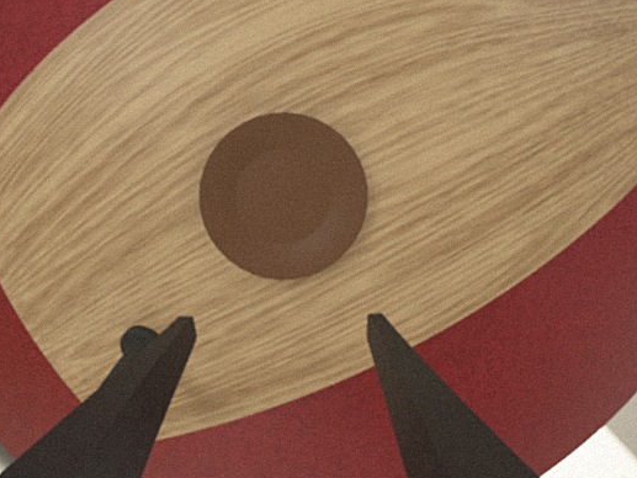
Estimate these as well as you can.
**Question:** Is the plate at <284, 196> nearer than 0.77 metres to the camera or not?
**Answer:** yep

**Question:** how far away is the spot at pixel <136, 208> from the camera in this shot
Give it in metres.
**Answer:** Approximately 0.411 metres.

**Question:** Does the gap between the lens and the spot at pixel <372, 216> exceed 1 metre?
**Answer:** nope

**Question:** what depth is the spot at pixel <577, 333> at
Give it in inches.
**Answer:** 69.7 inches, roughly.

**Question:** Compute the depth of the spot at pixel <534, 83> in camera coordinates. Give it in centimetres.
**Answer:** Roughly 41.5 centimetres from the viewpoint.

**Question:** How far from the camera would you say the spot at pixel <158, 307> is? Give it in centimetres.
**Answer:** Its depth is about 45.2 centimetres.

